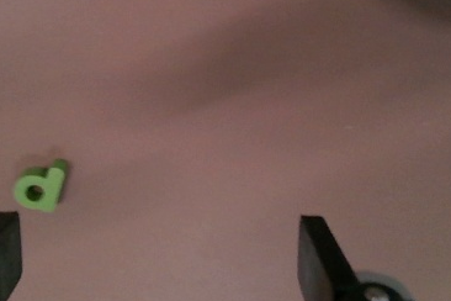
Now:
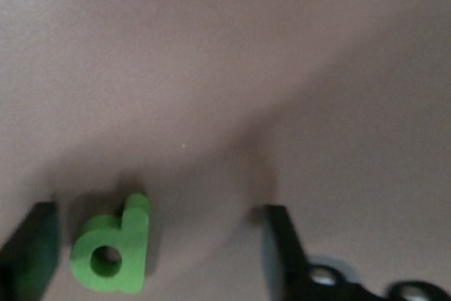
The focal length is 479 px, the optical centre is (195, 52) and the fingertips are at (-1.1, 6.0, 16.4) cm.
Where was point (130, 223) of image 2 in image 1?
[51, 175]
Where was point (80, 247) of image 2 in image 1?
[20, 183]
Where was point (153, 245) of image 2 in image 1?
[64, 187]
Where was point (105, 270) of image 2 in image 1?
[33, 197]
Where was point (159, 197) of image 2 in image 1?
[74, 164]
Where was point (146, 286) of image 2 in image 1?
[57, 208]
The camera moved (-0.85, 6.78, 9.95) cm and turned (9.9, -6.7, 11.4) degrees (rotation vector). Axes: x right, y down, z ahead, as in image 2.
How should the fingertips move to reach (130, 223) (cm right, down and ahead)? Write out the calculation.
Match in image 1: (51, 175)
Lens distortion: small
Corrected for the turn = (51, 175) rotated by (-9.9, 6.7, -11.4) degrees = (139, 286)
Shift in y = 286 - 223 = 63 px
Pixels from centre = 286 - 52 = 234 px
Depth = (focal length * move down - pixels from centre * move ahead) / shift = (479 * 6.78 - 234 * 9.95) / 63 = (3247.62 - 2328.3) / 63 = 919.32 / 63 = 14.6 cm
Right of the camera = (x - centre x) * depth / focal length = (130 - 195) * 14.6 / 479 = -2.0 cm
Down from the camera = (y - centre y) * depth / focal length = (223 - 52) * 14.6 / 479 = 5.2 cm
Offset = (right, down, depth) - fingertips = (-2.0, 5.2, 14.6) - (-1.1, 6.0, 16.4) = (-0.9, -0.8, -1.8) cm
Is that point where the fingertips would close? yes
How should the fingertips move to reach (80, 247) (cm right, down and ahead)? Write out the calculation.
Match in image 1: (20, 183)
Lens distortion: small
Corrected for the turn = (20, 183) rotated by (-9.9, 6.7, -11.4) degrees = (109, 299)
Shift in y = 299 - 247 = 52 px
Pixels from centre = 299 - 52 = 247 px
Depth = (focal length * move down - pixels from centre * move ahead) / shift = (479 * 6.78 - 247 * 9.95) / 52 = (3247.62 - 2457.65) / 52 = 789.97 / 52 = 15.2 cm
Right of the camera = (x - centre x) * depth / focal length = (80 - 195) * 15.2 / 479 = -3.6 cm
Down from the camera = (y - centre y) * depth / focal length = (247 - 52) * 15.2 / 479 = 6.2 cm
Offset = (right, down, depth) - fingertips = (-3.6, 6.2, 15.2) - (-1.1, 6.0, 16.4) = (-2.5, 0.2, -1.2) cm
Is that point where the fingertips would close? maybe
